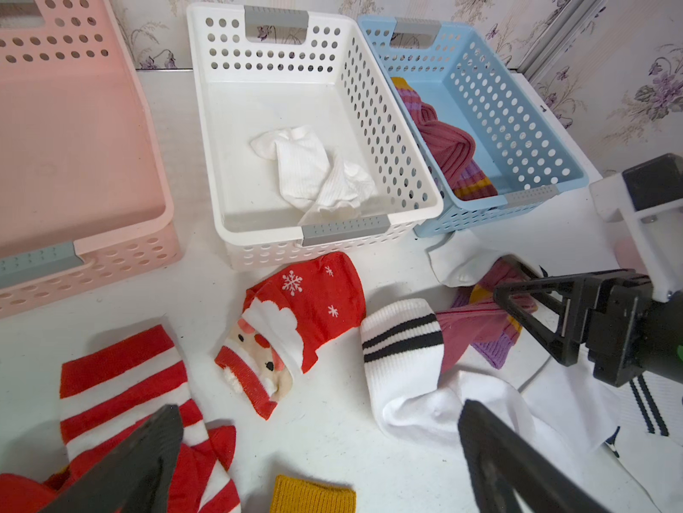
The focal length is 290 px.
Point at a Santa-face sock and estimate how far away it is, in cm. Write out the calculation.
Position in the image: (303, 306)
Edges: (229, 383), (349, 260)
Apparent size = √((349 - 229)² + (383 - 260)²) = 172 px
True size ≈ 15.4 cm
Depth = focal length · true size / apparent size = 290 · 15.4 / 172 = 26.0 cm
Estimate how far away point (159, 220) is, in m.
0.210
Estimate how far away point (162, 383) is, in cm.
23.2
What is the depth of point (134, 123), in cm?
33.5
